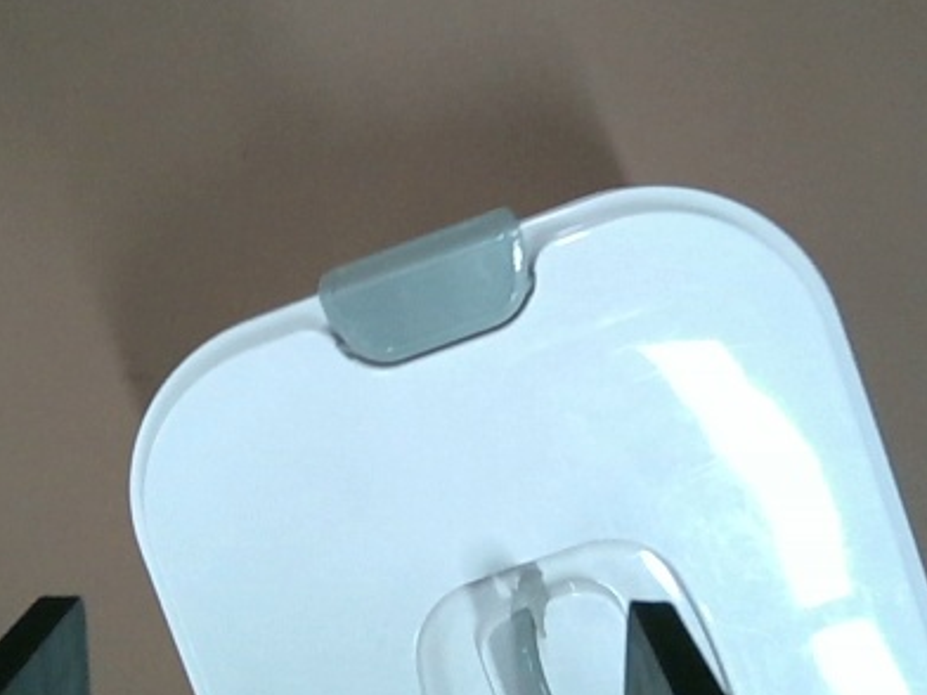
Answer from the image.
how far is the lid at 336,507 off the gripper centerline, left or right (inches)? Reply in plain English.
The side offset from the fingertips to the lid at 336,507 works out to 0.6 in left.

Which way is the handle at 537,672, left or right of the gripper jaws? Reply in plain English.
To reach the handle at 537,672, the hand has to go right.

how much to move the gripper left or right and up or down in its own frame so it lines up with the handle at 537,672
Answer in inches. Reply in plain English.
The sideways and vertical offset from the gripper's axis to the handle at 537,672 is 2.0 in right and 2.7 in down.

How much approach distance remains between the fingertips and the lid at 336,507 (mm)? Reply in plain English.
Measured along the approach axis, the fingertips are short of the lid at 336,507 by 126 mm.

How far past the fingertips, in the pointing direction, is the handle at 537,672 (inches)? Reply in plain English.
Along where the gripper points, the separation between its tips and the handle at 537,672 is 4.9 in.

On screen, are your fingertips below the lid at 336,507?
Yes.

